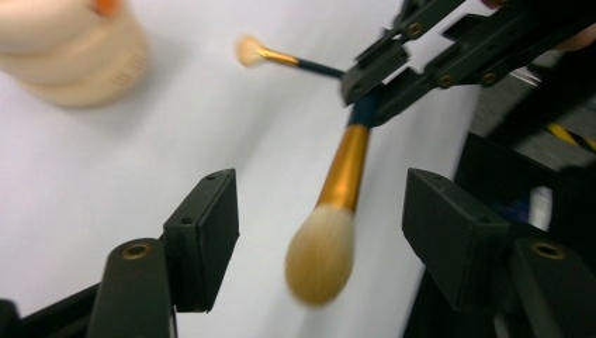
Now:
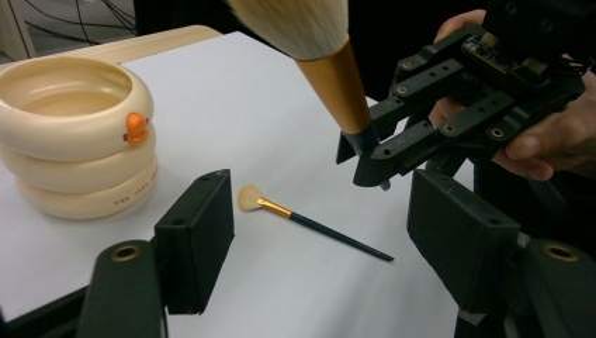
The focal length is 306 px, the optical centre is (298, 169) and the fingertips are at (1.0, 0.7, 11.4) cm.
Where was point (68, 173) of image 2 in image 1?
[59, 62]
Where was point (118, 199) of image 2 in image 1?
[120, 79]
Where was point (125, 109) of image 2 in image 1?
out of view
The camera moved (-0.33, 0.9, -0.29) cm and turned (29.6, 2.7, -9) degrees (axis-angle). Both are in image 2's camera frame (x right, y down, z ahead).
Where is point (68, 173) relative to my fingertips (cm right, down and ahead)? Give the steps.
In image 1: (59, 62)
Lens distortion: small, but the point shifts too little to triangulate reliably
Depth by eye ≈ 20.8 cm
Right of the camera ≈ -15.8 cm
Down from the camera ≈ 0.3 cm
Offset = (right, down, depth) − fingertips = (-15.8, 0.3, 20.8) − (1.0, 0.7, 11.4) = (-16.8, -0.4, 9.4) cm
Between the fingers? no
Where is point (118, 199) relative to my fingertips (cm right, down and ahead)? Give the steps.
In image 1: (120, 79)
Lens distortion: small, but the point shifts too little to triangulate reliably
Depth by eye ≈ 24.4 cm
Right of the camera = (x − centre x) × depth ÷ focal length = (118 − 298) × 24.4 ÷ 306 = -14.4 cm
Down from the camera = (y − centre y) × depth ÷ focal length = (199 − 169) × 24.4 ÷ 306 = 2.4 cm
Offset = (right, down, depth) − fingertips = (-14.4, 2.4, 24.4) − (1.0, 0.7, 11.4) = (-15.4, 1.7, 13.0) cm
Between the fingers? no
